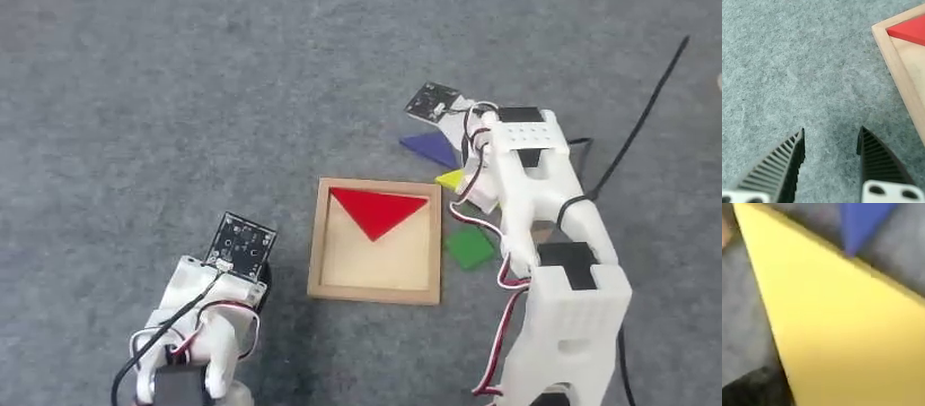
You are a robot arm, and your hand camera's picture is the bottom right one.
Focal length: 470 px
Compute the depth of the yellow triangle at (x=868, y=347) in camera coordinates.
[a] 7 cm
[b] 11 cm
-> b
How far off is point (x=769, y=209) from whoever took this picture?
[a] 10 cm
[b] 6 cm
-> a
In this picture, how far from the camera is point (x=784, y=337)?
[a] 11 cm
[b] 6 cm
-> a
